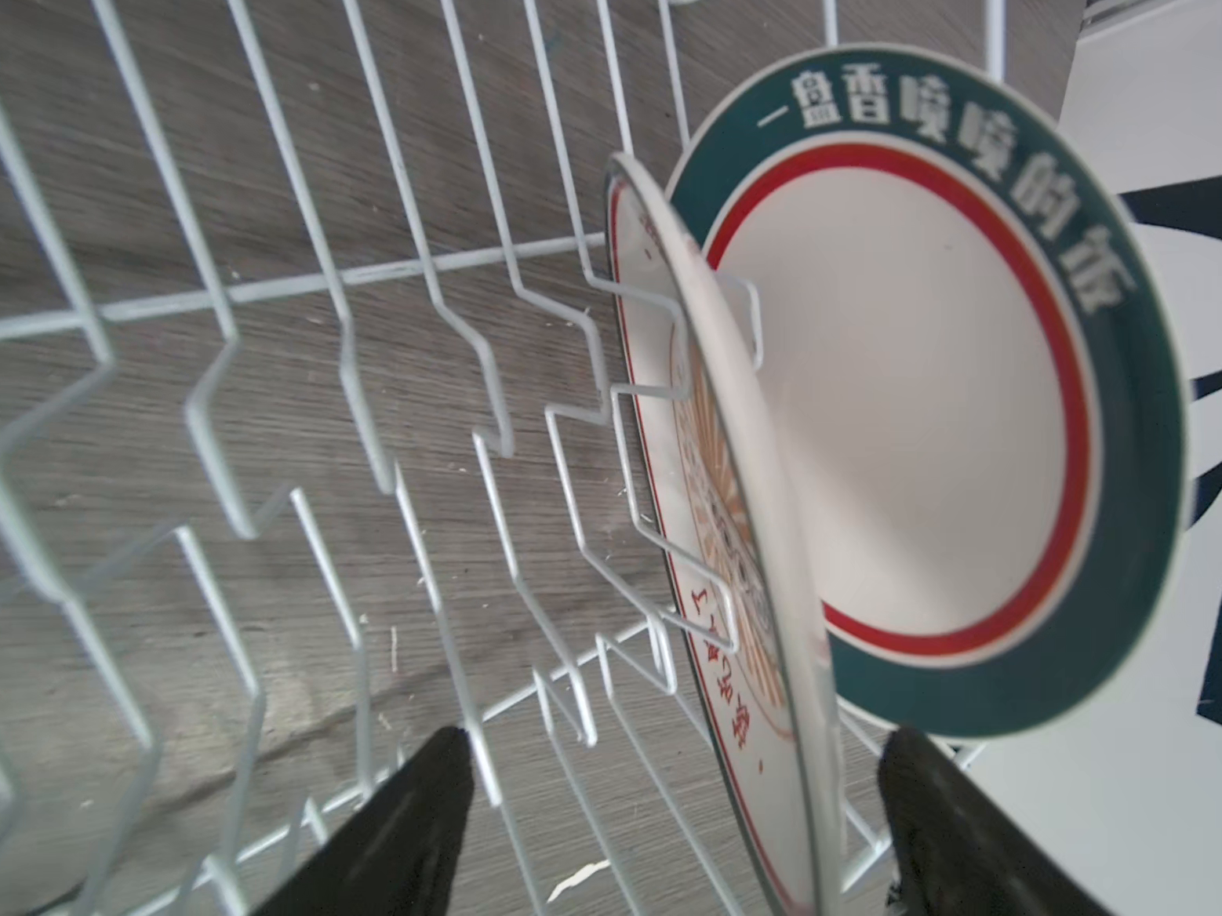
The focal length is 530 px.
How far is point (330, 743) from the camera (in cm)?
18.8
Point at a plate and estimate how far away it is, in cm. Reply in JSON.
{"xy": [926, 299], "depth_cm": 11.7}
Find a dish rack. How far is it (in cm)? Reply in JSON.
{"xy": [241, 871], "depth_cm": 18.1}
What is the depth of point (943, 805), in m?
0.072
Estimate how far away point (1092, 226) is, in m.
0.086
